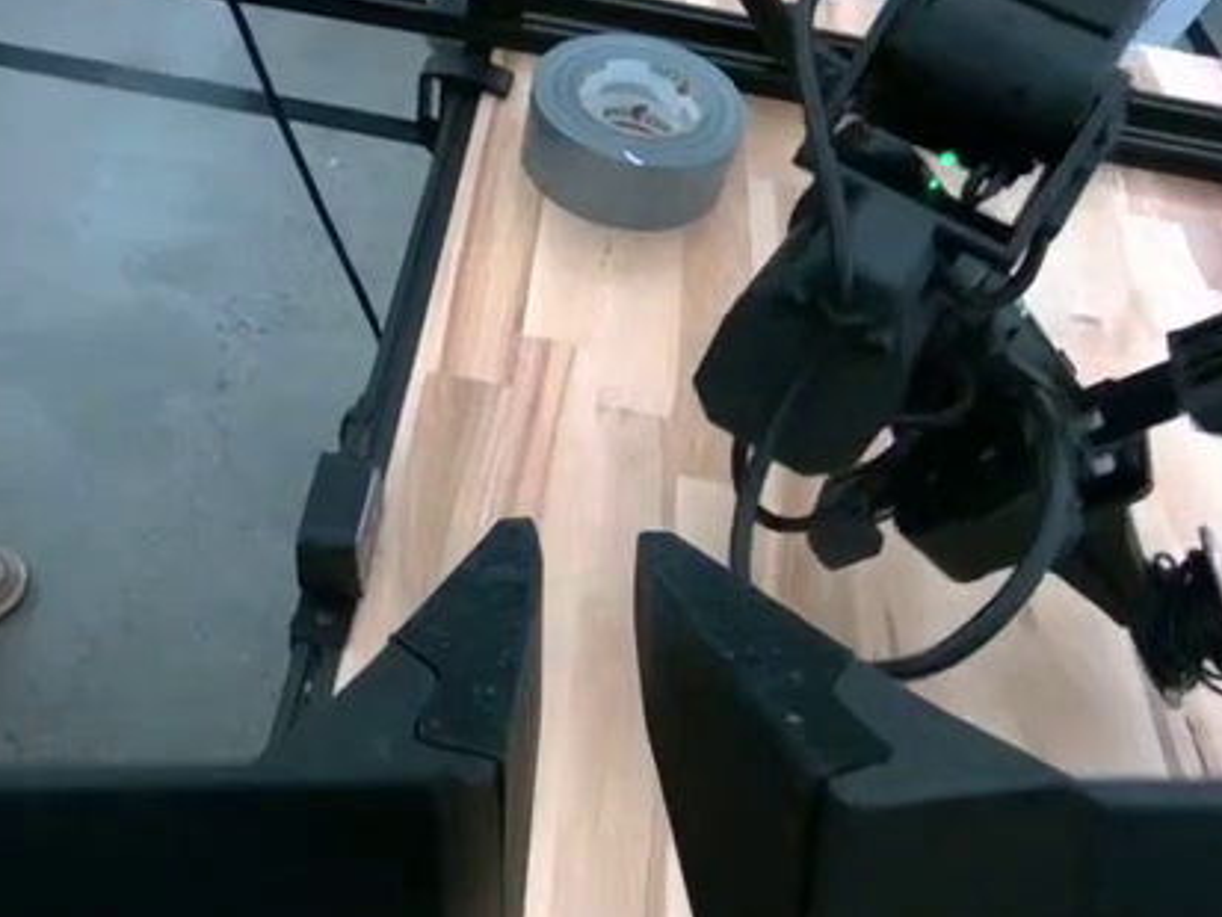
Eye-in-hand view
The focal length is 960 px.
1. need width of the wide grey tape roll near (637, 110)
12.6 cm
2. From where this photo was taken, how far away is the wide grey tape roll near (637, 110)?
Approximately 60.1 cm.
